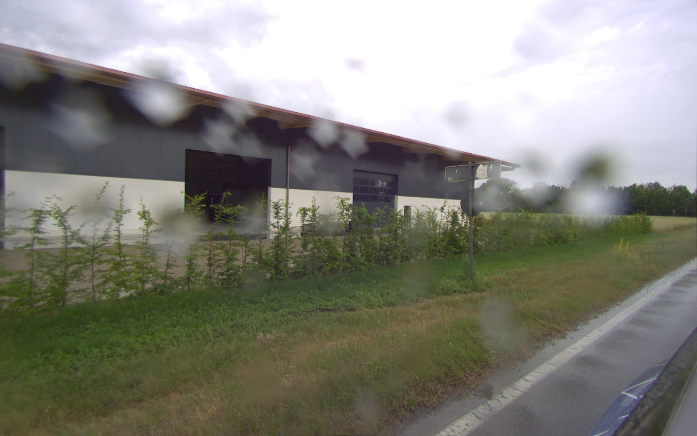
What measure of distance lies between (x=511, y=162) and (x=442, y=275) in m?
34.6

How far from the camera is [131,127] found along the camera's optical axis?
66.0 feet

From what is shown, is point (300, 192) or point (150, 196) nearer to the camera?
point (150, 196)

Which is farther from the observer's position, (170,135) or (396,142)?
(396,142)

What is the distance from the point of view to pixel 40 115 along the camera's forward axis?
1762 cm

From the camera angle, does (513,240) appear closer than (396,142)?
Yes

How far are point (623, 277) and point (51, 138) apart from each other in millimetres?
23389

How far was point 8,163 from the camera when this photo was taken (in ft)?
55.4

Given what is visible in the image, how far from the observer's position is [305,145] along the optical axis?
27793 millimetres

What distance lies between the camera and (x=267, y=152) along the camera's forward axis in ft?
84.3

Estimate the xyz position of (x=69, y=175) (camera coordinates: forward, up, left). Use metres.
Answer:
(18.40, 1.87, 14.01)

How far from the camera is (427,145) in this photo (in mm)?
29906

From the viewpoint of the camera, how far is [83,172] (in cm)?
1878

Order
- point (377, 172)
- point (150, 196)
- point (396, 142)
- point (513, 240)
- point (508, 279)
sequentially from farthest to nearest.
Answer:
point (377, 172), point (396, 142), point (150, 196), point (513, 240), point (508, 279)

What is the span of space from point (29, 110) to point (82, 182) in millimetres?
3836

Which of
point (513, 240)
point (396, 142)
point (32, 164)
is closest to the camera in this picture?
point (513, 240)

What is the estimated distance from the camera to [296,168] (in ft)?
89.7

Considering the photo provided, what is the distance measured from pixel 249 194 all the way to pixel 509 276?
42512mm

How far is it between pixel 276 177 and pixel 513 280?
2002cm

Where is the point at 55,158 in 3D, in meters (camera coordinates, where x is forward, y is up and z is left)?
(18.02, 2.65, 14.42)

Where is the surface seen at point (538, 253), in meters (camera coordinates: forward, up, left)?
(14.92, -1.59, -8.05)

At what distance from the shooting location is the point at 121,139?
19872 mm

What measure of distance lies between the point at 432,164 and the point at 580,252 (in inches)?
930
